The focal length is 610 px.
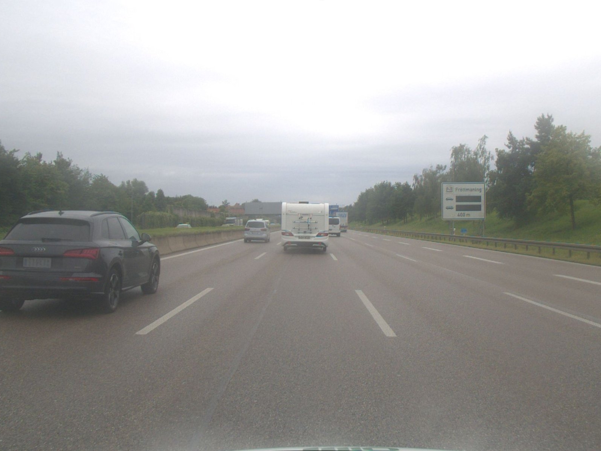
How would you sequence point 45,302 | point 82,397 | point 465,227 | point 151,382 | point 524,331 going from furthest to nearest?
point 465,227 > point 524,331 > point 45,302 > point 151,382 > point 82,397

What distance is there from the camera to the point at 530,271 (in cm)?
2083

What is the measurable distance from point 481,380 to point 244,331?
367cm

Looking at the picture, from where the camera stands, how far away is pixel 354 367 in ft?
21.5

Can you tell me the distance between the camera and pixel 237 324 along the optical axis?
924cm

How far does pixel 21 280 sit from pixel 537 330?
7152 millimetres

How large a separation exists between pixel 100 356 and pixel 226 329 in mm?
2119

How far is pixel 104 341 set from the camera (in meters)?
7.90

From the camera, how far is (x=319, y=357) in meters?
6.99

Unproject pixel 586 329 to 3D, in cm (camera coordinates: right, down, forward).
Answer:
(428, 149, 896)

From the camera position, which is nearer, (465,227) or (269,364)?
(269,364)

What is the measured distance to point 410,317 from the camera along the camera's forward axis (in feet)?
32.5

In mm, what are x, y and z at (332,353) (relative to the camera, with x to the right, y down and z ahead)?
(386, 1472, 7294)

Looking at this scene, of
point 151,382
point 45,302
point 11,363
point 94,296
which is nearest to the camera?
point 151,382

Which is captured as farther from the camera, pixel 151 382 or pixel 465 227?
pixel 465 227

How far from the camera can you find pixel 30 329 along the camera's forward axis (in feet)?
28.3

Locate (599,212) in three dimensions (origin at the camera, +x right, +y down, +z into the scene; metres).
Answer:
(27.94, -1.13, 55.90)

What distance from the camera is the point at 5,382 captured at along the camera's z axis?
5.84 meters

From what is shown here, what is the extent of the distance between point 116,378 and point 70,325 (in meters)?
2.72

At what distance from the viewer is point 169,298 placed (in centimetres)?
1229

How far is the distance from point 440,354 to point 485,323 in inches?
103

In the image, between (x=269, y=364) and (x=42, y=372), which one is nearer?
(x=42, y=372)

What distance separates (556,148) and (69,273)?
53.0 meters
